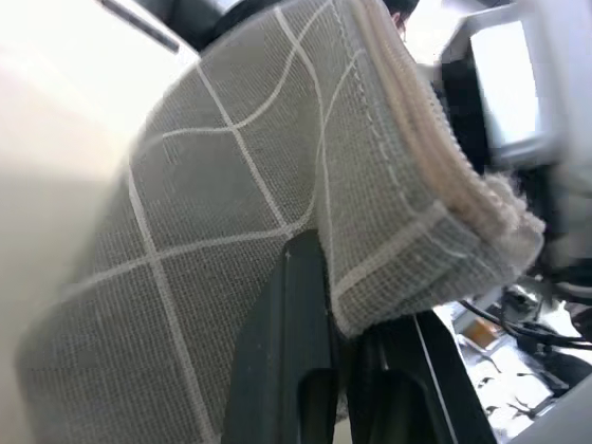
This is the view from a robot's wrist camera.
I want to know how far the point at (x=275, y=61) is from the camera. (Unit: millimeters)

122 mm

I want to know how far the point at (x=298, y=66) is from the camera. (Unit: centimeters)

11.5 cm

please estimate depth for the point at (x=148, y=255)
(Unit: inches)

3.9 in

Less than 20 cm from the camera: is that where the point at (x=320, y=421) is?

yes

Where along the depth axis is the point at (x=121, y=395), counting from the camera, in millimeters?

83 mm

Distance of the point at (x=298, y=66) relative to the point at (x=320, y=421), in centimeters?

9.1 cm

